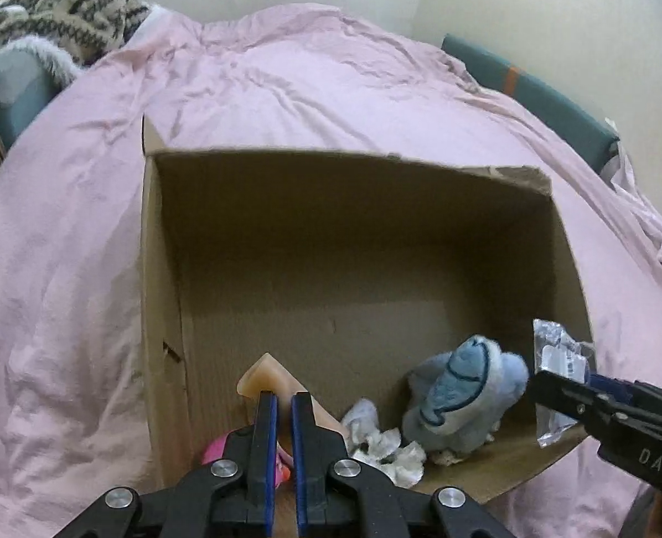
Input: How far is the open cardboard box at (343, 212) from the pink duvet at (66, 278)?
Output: about 9.2 in
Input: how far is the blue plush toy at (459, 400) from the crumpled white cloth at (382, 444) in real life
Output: about 2.1 in
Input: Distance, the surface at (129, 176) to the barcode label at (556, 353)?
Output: about 17.0 in
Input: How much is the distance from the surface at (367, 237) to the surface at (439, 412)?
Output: about 5.4 in
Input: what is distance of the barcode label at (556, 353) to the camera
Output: about 6.5 in
